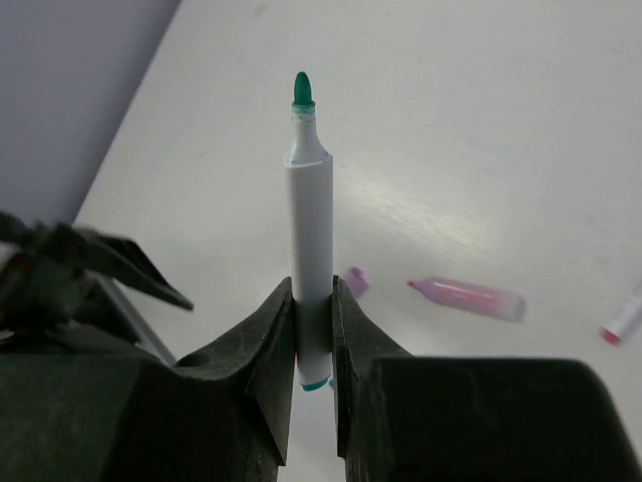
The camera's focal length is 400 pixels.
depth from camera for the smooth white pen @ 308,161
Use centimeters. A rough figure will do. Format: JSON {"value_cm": 10}
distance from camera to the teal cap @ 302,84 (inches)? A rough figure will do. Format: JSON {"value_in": 4}
